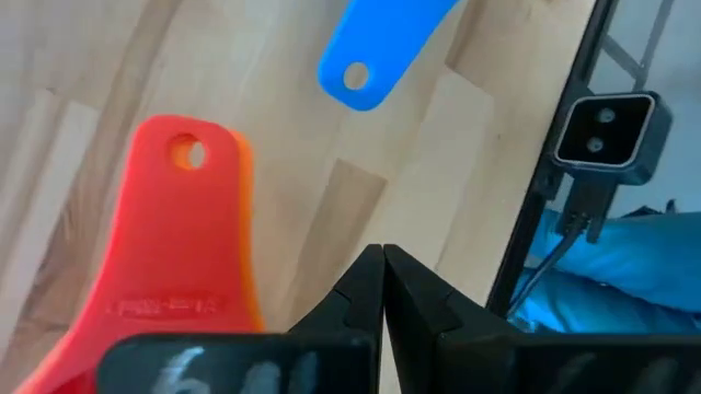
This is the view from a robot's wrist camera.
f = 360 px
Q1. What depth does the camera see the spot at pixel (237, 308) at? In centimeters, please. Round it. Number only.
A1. 10

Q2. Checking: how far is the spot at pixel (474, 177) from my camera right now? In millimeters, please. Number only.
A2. 210

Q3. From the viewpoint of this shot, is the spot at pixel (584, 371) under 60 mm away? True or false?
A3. true

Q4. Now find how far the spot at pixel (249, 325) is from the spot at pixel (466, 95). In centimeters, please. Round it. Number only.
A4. 16

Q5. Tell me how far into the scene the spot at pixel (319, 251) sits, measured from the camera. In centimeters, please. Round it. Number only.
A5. 17

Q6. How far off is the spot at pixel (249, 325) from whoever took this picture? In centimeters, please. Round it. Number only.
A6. 11

